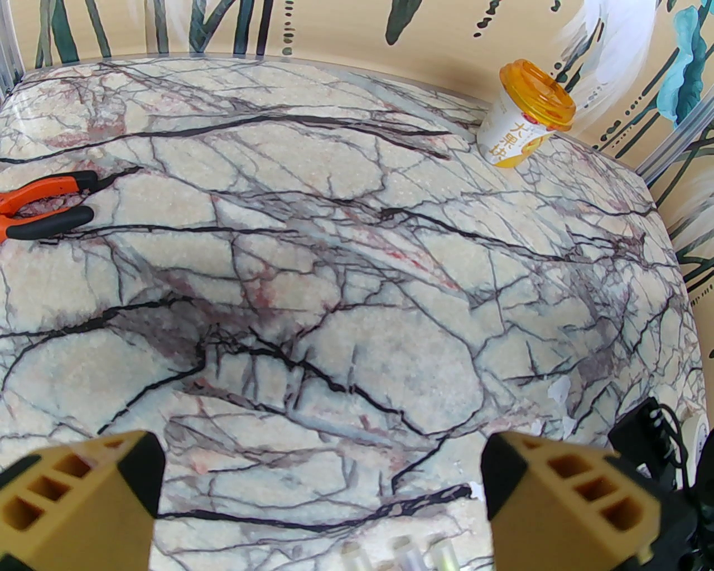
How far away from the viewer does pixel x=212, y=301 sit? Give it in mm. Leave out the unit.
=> 239
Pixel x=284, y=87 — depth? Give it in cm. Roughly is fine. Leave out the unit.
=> 35
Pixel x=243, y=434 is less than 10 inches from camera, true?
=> yes
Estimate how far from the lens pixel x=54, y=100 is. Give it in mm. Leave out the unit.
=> 284
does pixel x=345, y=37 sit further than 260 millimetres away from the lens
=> yes
